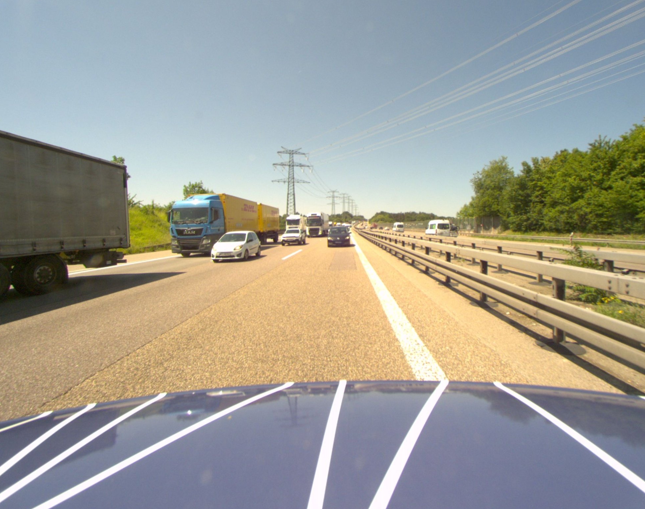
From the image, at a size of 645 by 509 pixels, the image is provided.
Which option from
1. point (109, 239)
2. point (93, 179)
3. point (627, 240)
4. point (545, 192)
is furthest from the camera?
point (545, 192)

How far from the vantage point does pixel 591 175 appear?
106 feet

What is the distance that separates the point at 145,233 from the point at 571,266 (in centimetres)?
3319

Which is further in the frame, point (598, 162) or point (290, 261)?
point (598, 162)

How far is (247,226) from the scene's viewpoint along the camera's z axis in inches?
949

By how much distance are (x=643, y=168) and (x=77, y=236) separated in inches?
1770

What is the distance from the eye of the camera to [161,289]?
9161 mm

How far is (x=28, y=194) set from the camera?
25.8 ft

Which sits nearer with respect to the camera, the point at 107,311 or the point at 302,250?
the point at 107,311

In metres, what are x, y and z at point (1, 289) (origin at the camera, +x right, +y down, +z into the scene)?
(-7.24, 0.75, 7.47)

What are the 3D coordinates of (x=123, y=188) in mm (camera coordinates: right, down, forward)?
(-6922, -2369, 10930)

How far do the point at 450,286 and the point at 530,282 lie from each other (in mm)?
3695

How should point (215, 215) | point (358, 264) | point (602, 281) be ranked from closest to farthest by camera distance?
point (602, 281) → point (358, 264) → point (215, 215)

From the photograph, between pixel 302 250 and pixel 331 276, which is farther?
pixel 302 250

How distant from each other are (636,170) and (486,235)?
20749 mm

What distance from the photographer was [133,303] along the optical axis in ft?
24.8

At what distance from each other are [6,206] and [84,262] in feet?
9.70

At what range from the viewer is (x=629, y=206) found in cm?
2798

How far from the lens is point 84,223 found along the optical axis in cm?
946

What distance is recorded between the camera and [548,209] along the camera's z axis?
1505 inches

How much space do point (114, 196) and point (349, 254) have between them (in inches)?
446

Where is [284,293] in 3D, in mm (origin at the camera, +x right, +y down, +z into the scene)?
(-946, 976, 7950)

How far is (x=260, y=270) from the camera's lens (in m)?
12.2
